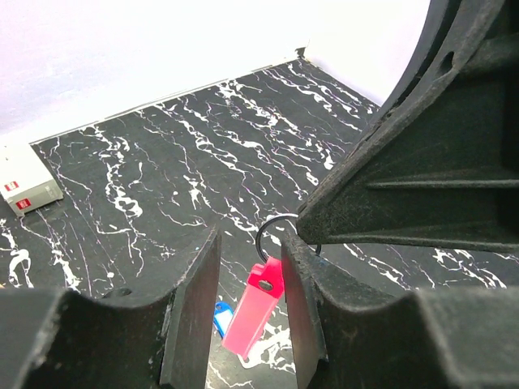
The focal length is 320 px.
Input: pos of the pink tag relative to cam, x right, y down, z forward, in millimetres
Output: 6, 51, 169
